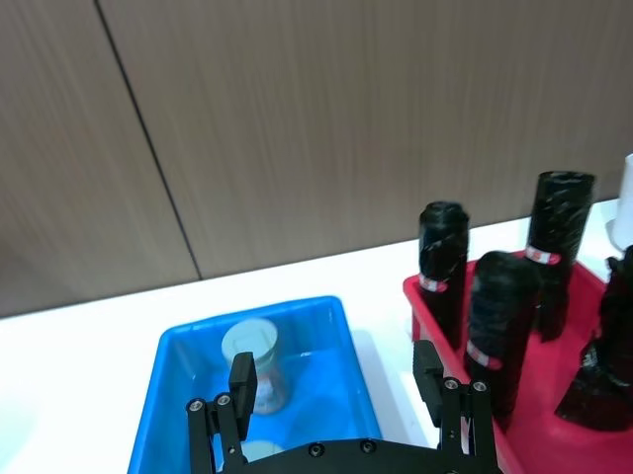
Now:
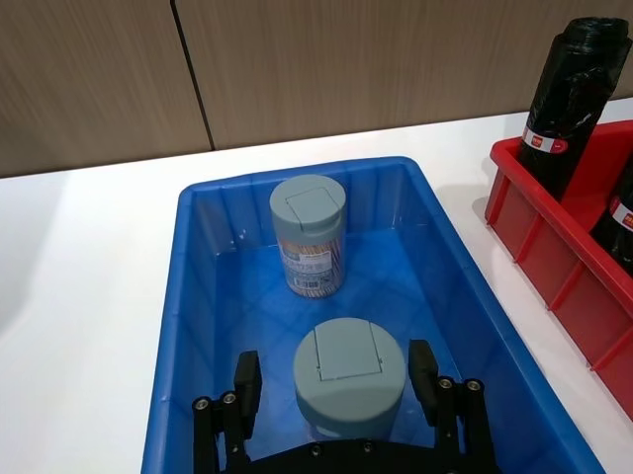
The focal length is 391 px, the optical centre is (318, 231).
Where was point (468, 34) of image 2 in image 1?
[396, 182]
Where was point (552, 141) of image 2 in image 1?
[436, 283]
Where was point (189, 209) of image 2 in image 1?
[166, 347]
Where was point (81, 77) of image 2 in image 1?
[97, 235]
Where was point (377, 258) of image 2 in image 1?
[319, 376]
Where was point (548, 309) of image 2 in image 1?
hidden
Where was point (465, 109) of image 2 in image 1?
[407, 234]
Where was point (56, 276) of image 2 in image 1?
[65, 400]
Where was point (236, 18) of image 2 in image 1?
[213, 187]
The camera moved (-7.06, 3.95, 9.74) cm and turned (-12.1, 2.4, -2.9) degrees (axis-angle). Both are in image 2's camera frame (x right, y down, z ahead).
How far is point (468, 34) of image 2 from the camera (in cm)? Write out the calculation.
In image 1: (396, 182)
Lens distortion: small
Corrected for the turn = (396, 182) rotated by (12.1, -2.4, 2.9) degrees = (387, 99)
Parallax in x = 387 - 468 = -81 px
Pixels from centre = 387 - 318 = 69 px
Depth = (focal length × move right - pixels from centre × move ahead) / parallax = (391 × (-7.06) - 69 × 9.74) / (-81) = (-2760.46 - 672.06) / (-81) = -3432.52 / (-81) = 42.4 cm
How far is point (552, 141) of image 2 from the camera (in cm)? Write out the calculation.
In image 1: (436, 283)
Lens distortion: small
Corrected for the turn = (436, 283) rotated by (12.1, -2.4, 2.9) degrees = (417, 205)
Parallax in x = 417 - 552 = -135 px
Pixels from centre = 417 - 318 = 99 px
Depth = (focal length × move right - pixels from centre × move ahead) / parallax = (391 × (-7.06) - 99 × 9.74) / (-135) = (-2760.46 - 964.26) / (-135) = -3724.72 / (-135) = 27.6 cm
